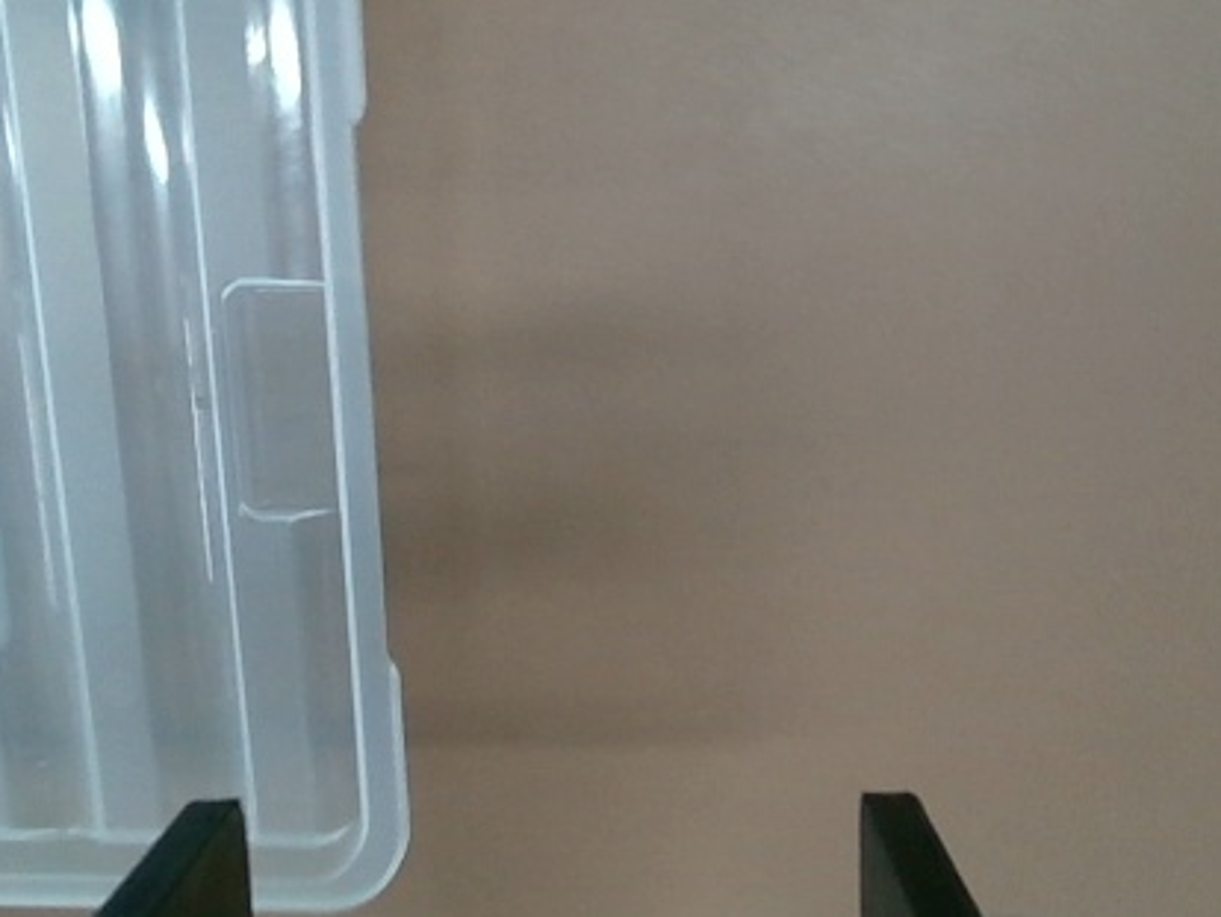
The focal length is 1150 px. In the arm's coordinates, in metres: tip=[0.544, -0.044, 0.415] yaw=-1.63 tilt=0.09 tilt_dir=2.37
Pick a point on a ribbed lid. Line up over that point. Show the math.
Ribbed lid: pixel (36, 346)
Spot straight below the gripper: (648, 375)
Gap right in the picture ≈ -0.233 m
Gap up in the picture ≈ 0.034 m
Picture right, in the arm's axes = (cos(yaw), sin(yaw)) = (cos(-1.63), sin(-1.63)) = (-0.059, -0.998)
Picture up, in the arm's axes = (-sin(yaw), cos(yaw)) = (0.998, -0.059)
Move = gap right × picture right + gap up × picture up = -0.233 × (-0.059, -0.998) + 0.034 × (0.998, -0.059) = (0.048, 0.231) m
Goal = tip + move = (0.544, -0.044) + (0.048, 0.231) = (0.592, 0.187) m
Distance to move = √(0.048² + 0.231²) = 0.236 m
Lined up to begin with (within 0.02 m)? 0.236 ≥ 0.02, so no
